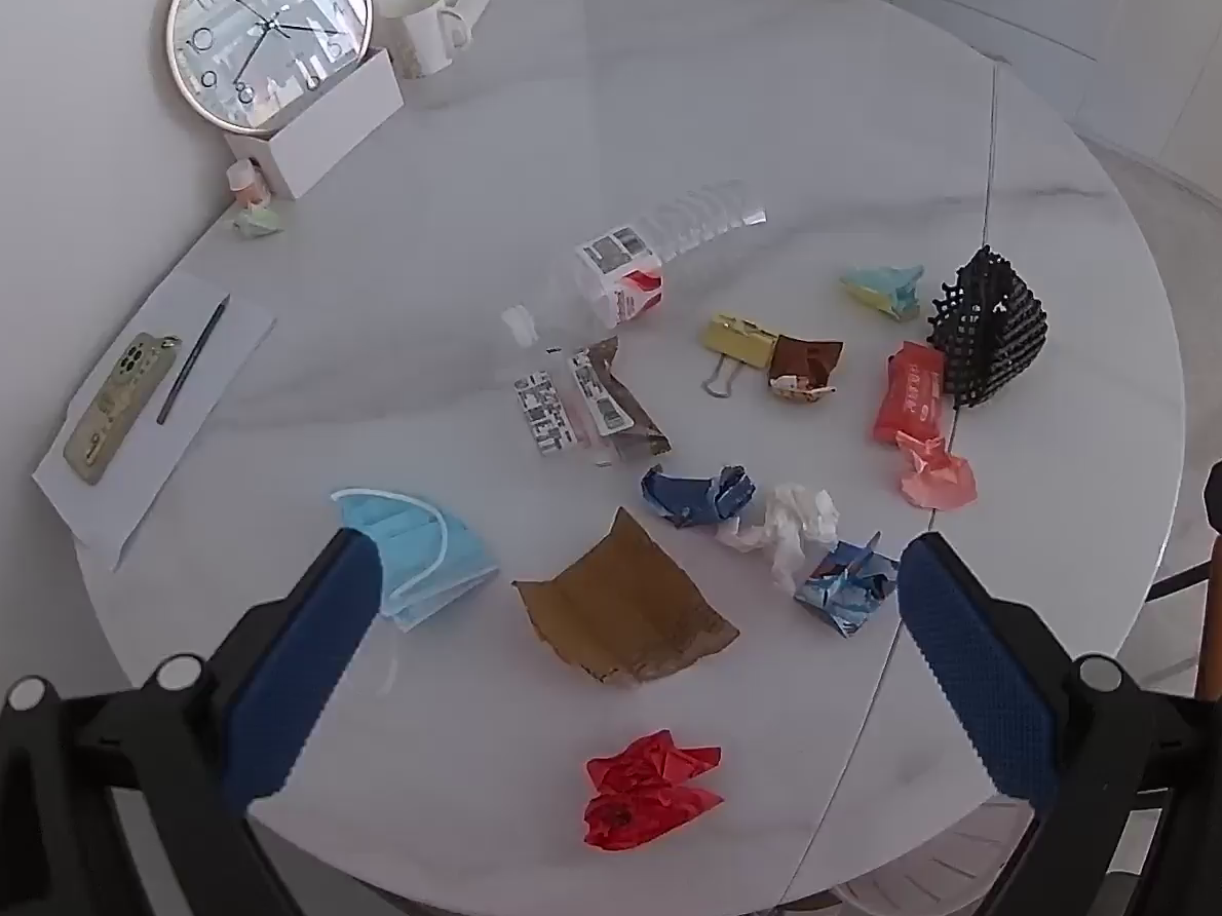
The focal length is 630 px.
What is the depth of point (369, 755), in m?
0.319
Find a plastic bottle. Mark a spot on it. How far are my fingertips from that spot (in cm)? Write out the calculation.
Where the fingertips would meet: pixel (638, 535), depth ~ 13.1 cm
Plastic bottle: pixel (611, 277), depth ~ 44.4 cm
Forward = object depth - fingertip depth = 44.4 - 13.1 = 31.3 cm
Right of the fingertips ~ -2.0 cm
Down from the fingertips ~ -10.3 cm
Straight-line distance = sqrt(forward**2 + right**2 + down**2) = sqrt(31.3**2 + (-2.0)**2 + (-10.3)**2) = 33.0 cm
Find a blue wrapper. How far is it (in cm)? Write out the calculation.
Position in the image: (714, 500)
Edge pixels: (643, 495), (750, 498)
Size in the image = sqrt((750 - 643)**2 + (498 - 495)**2) = 107 px
Actual size ~ 6.9 cm
Depth = focal length * actual size / size in the image = 630 * 6.9 / 107 = 40.6 cm
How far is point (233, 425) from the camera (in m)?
0.454
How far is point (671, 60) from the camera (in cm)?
71.3
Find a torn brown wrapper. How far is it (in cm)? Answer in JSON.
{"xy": [623, 611], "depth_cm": 37.1}
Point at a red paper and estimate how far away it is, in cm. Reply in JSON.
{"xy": [640, 788], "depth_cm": 28.2}
